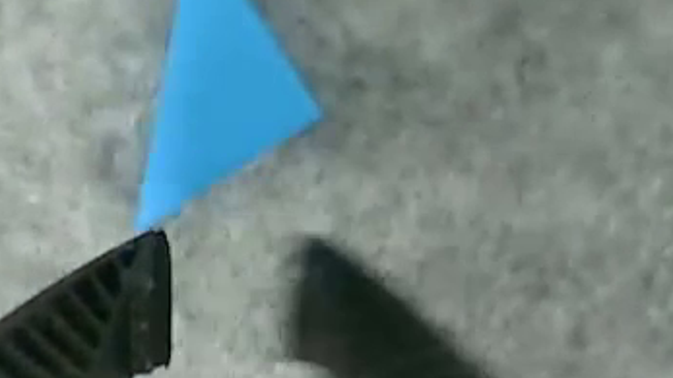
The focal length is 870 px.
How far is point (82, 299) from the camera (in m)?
0.111
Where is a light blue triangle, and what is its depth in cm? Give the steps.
Pixel: (222, 84)
Opposite edges: (162, 77), (316, 105)
Apparent span = √((316 − 162)² + (105 − 77)²) = 157 px
Real span ≈ 2.5 cm
Distance from the camera = focal length × real span ÷ apparent span = 870 × 2.5 ÷ 157 = 13.9 cm
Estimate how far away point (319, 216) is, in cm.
14.5
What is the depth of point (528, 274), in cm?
14.6
